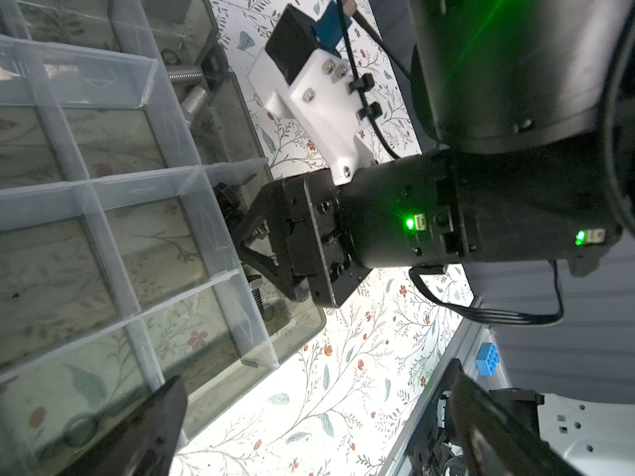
Is the spot at <130, 369> further back in the scene than the spot at <134, 448>?
Yes.

Find which of the spot at <128, 109> and the spot at <55, 212> lies farther from the camera.
The spot at <128, 109>.

The spot at <482, 302> and the spot at <143, 194>: which one is nearer to the camera?
The spot at <143, 194>.

Camera distance of the spot at <282, 353>, in cm?
Approximately 21.9 cm.

So how far is the spot at <482, 302> from the spot at <55, 212>, in cm?
Approximately 73.8 cm.

